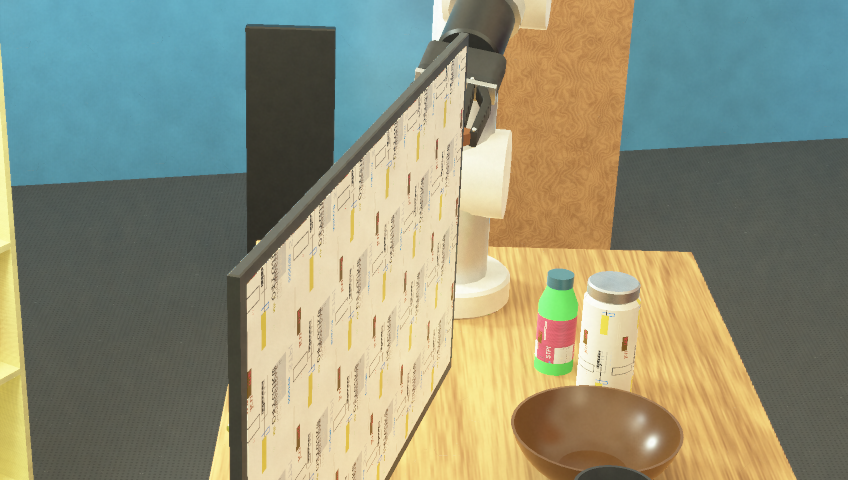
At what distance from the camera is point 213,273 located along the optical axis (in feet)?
13.389

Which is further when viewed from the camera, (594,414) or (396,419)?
(594,414)

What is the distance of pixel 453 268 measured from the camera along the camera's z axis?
139.7 centimetres

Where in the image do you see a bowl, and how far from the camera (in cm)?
(595,431), 153.7 cm

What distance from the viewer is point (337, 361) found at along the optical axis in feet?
3.464

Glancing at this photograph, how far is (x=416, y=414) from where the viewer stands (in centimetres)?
133.1

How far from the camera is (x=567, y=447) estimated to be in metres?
1.522

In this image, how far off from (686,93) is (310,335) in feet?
14.001

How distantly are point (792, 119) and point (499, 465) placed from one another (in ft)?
13.140

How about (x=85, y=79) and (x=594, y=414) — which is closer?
(x=594, y=414)

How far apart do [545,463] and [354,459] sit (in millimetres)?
324

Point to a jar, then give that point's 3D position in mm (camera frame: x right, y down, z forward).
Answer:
[609, 331], at (194, 96, 1553)

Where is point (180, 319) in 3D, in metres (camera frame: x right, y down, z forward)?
(-0.625, 0.204, 3.818)

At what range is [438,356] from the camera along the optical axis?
1388mm

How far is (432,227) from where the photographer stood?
1288mm

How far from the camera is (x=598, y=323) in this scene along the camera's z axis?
155.4cm

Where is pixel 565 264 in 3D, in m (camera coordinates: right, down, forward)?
(0.186, 0.032, 1.954)

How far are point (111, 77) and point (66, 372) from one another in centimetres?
130.3

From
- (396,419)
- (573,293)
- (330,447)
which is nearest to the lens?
(330,447)
